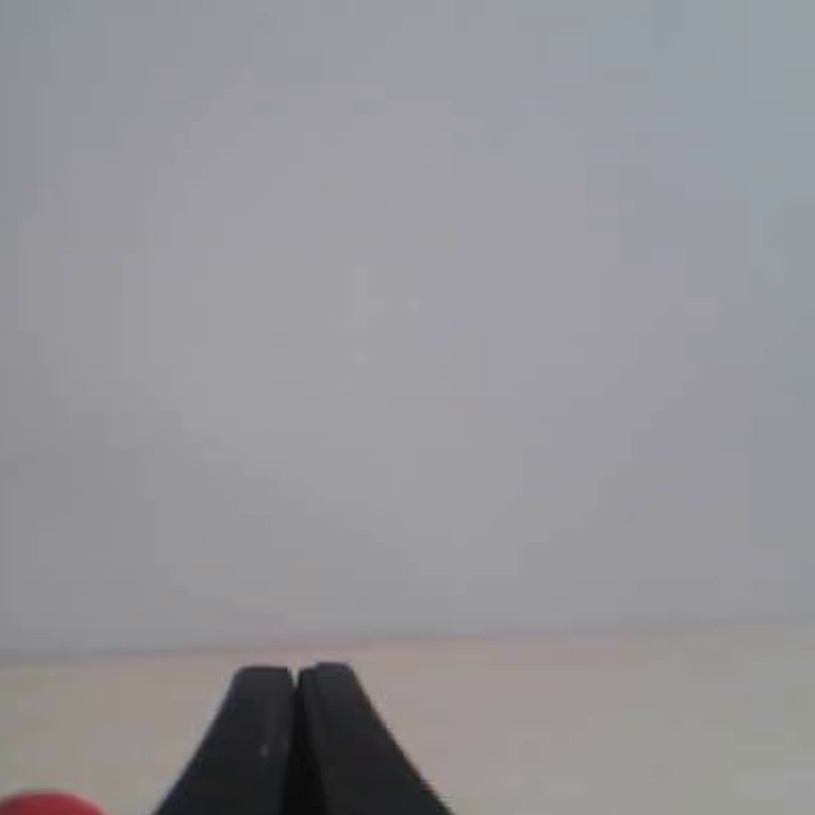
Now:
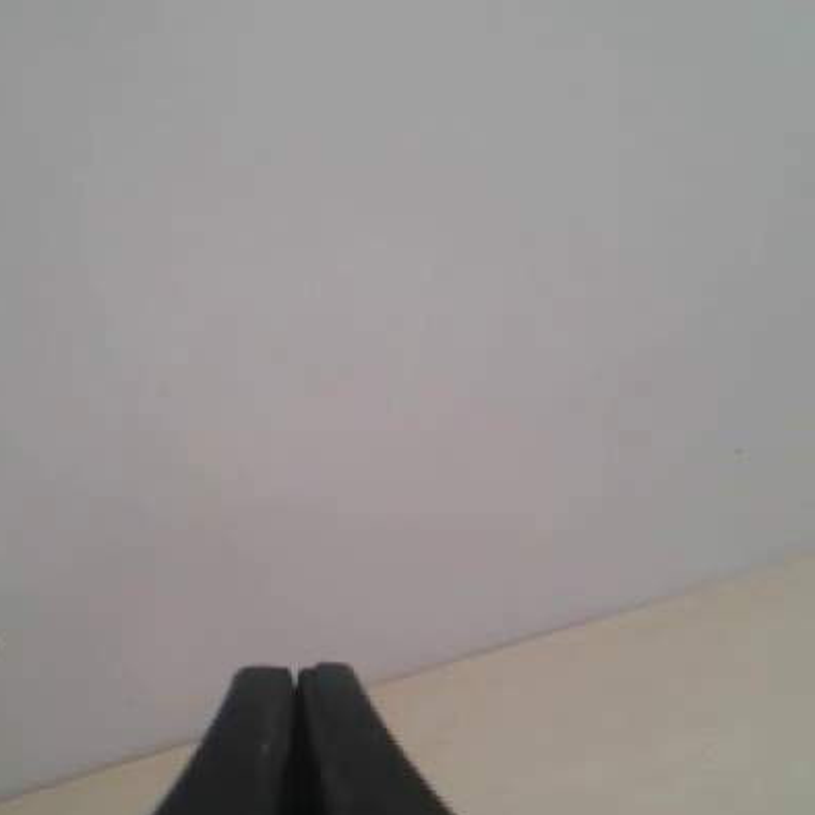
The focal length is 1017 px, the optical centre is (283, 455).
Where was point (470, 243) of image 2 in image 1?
[446, 252]
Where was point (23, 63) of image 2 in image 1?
out of view
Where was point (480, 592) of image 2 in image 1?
[359, 588]
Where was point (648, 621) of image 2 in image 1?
[506, 654]
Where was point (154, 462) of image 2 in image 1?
[77, 377]
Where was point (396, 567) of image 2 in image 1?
[286, 543]
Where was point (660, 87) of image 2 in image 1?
[663, 159]
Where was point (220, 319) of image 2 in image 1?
[183, 254]
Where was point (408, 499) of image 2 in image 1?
[316, 481]
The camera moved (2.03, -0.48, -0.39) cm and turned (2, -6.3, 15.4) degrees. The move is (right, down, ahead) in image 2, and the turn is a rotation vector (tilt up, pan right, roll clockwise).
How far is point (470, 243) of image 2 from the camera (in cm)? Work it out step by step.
Same point in image 1: (446, 252)
Lens distortion: small
Without the rotation = (446, 252) rotated by (-2, 6.3, -15.4) degrees = (504, 233)
Parallax in x = 504 - 470 = 34 px
Pixels from centre = 504 - 283 = 221 px
Depth = (focal length · move right - pixels from centre · move ahead) / parallax = (1017 · 2.03 - 221 · (-0.39)) / 34 = (2064.51 - (-86.19)) / 34 = 2150.7 / 34 = 63.3 cm
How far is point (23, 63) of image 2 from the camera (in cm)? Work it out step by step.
Same point in image 1: out of view, so can't triangulate
Depth ≈ 62.3 cm
